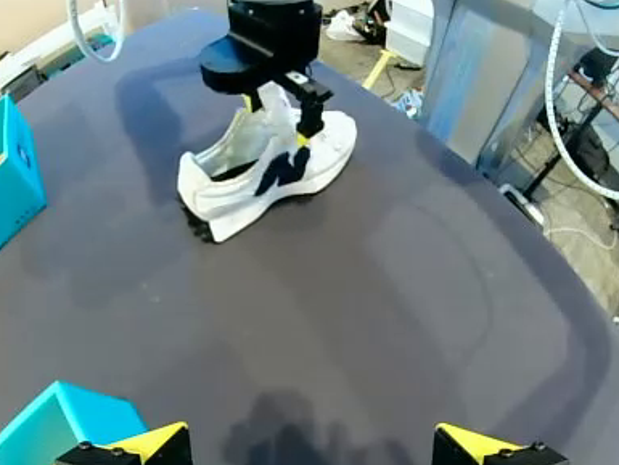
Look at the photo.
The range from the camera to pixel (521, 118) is 751 mm.
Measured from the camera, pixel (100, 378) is 339 mm away.
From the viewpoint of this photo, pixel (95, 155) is 558 mm away.
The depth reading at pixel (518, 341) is 384 mm.
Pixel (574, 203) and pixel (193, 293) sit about 2173 mm from each other.
